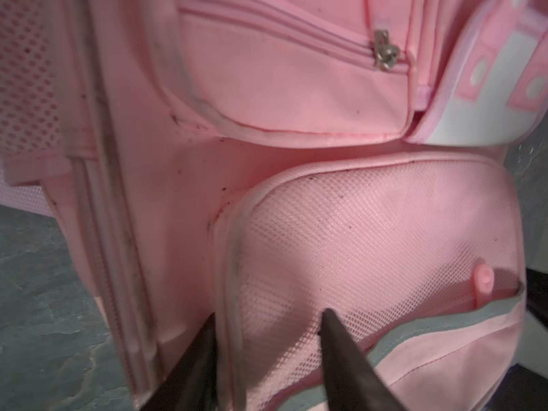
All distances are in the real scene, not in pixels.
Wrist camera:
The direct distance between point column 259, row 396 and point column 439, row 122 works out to 5.4 inches.
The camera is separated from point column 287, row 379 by 3.5 inches.
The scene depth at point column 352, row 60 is 3.2 inches.
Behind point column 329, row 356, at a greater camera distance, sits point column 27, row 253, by 2.4 inches.
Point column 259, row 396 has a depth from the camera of 3.3 inches.
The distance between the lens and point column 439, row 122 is 4.5 inches.
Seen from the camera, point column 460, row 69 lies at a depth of 4.0 inches.
